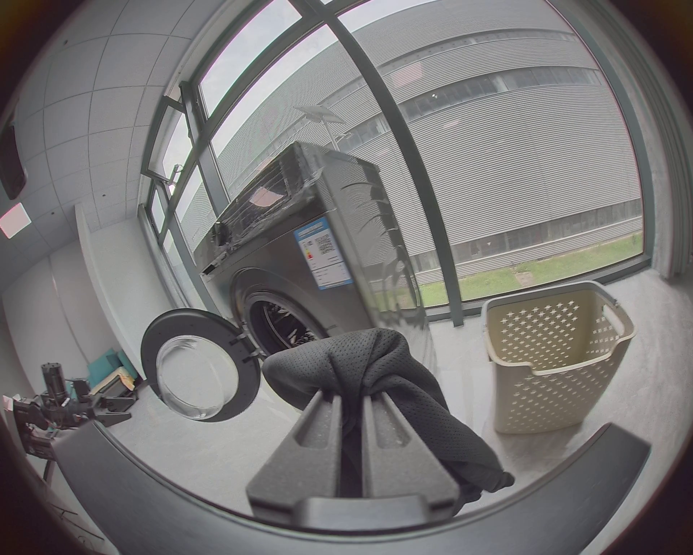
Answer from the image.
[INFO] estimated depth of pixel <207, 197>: 155.2 centimeters.
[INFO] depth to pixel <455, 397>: 56.2 centimeters.
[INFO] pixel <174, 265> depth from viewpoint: 272.0 centimeters.
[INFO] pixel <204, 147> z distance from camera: 127.9 centimeters.
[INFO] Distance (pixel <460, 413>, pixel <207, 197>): 246.1 centimeters.
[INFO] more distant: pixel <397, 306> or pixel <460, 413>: Pixel <460, 413>.
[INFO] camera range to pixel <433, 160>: 78.7 centimeters.
